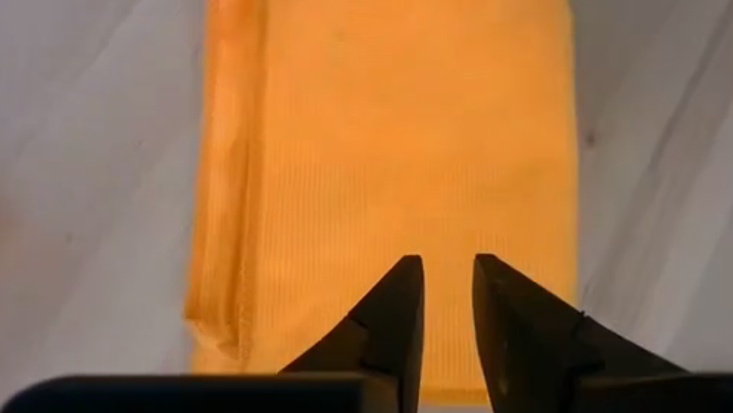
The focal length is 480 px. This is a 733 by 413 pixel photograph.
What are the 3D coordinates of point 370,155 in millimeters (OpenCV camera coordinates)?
(2, -22, 205)

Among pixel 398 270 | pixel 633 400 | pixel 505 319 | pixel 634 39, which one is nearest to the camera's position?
pixel 633 400

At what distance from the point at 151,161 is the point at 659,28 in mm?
247

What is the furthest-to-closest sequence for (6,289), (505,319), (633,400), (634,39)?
(634,39), (6,289), (505,319), (633,400)

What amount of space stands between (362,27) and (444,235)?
0.320ft

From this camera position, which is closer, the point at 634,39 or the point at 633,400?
the point at 633,400

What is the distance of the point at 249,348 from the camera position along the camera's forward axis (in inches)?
7.52

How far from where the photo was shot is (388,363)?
6.1 cm

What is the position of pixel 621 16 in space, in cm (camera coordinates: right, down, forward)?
(12.6, -9.4, 22.5)

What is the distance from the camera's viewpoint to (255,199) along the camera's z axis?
0.198 m

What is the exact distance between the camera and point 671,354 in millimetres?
208

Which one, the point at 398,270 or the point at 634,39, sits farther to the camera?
the point at 634,39

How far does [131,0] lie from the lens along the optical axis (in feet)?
0.698

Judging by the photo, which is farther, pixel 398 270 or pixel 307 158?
pixel 307 158

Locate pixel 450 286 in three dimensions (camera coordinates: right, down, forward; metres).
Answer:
(0.035, 0.034, 0.199)

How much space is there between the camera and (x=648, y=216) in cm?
21.4

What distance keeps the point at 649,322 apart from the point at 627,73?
11.8cm

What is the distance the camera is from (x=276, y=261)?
0.199 metres

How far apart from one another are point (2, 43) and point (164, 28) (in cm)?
6.6

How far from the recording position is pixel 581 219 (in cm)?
21.2

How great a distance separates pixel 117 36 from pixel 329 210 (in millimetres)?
119

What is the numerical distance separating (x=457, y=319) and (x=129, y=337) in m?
0.133

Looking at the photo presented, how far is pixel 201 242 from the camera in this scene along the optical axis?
0.198 metres
